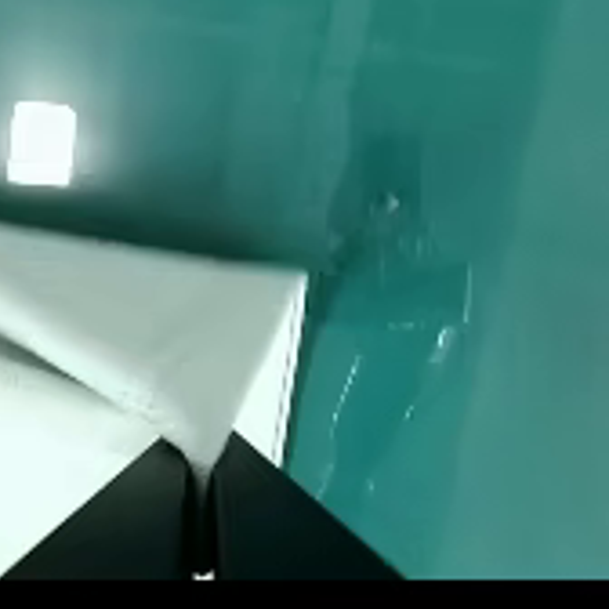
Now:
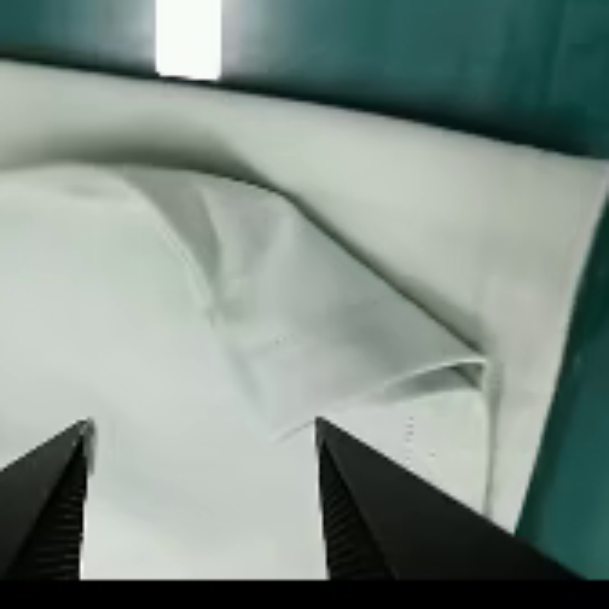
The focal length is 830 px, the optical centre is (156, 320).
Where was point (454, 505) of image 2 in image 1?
on the gripper
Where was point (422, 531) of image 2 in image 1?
on the gripper
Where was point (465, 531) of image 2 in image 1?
on the gripper
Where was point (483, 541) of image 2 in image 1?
on the gripper
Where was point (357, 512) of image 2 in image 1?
on the gripper
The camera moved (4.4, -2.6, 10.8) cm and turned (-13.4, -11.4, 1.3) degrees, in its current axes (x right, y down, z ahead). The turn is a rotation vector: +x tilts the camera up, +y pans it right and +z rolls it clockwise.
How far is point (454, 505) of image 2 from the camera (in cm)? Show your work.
Match in image 1: it moves with the camera, so can't triangulate
Estimated depth: about 12.6 cm
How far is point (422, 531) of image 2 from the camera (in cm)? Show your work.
Match in image 1: it moves with the camera, so can't triangulate
Estimated depth: about 11.6 cm
